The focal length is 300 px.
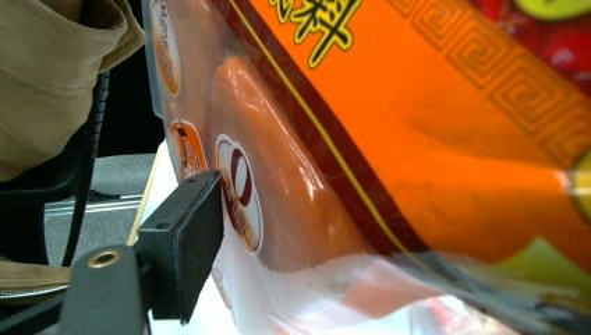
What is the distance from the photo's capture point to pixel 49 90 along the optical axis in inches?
8.55

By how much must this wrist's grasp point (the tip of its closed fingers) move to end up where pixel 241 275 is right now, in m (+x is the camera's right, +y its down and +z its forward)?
(-0.030, 0.037, 0.008)

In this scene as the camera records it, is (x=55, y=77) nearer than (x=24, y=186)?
Yes

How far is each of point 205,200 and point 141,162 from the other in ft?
5.283

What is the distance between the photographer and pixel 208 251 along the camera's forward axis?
0.088 m

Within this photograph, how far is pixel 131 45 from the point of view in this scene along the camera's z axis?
217 mm

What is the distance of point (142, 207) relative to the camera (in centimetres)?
32.4

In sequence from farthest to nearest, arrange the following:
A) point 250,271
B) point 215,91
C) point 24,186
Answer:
point 24,186 → point 250,271 → point 215,91

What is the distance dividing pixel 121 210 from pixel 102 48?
121.7 cm

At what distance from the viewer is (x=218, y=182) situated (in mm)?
97

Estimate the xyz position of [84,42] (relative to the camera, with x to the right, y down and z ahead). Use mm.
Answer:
(-136, -81, 194)

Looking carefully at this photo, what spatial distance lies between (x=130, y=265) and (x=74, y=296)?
0.010 metres

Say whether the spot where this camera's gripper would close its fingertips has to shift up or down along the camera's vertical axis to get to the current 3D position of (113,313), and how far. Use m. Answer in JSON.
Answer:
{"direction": "down", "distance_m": 0.019}

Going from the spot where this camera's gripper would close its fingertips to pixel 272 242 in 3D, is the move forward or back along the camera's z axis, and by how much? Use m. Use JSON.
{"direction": "back", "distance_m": 0.024}

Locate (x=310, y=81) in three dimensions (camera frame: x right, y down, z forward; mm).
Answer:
(3, -17, 61)

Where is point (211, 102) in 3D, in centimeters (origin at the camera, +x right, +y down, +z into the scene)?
(-2.5, -2.0, 9.2)

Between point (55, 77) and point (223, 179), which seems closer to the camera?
point (223, 179)

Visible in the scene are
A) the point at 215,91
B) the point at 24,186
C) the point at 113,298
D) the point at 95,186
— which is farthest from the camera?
the point at 95,186

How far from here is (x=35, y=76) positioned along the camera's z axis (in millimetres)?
205

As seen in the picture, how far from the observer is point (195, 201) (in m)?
0.083

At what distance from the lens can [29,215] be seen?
0.362 metres

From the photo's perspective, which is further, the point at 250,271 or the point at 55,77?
the point at 55,77

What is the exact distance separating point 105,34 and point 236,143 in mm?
171

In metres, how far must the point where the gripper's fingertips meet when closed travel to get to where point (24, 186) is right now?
0.366

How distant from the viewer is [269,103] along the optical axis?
2.80 inches

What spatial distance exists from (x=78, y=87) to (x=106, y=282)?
22.4 cm
